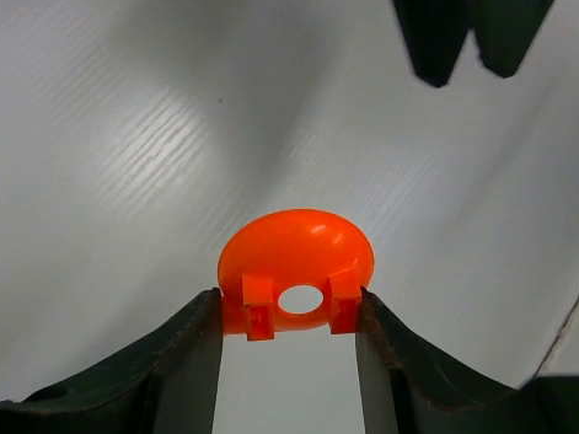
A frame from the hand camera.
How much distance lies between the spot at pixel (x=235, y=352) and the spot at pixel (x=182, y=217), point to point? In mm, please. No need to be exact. 85 millimeters
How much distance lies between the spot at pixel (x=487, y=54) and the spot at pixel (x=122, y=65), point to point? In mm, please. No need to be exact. 194 millimeters
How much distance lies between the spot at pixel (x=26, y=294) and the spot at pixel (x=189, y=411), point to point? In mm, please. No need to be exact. 179 millimeters
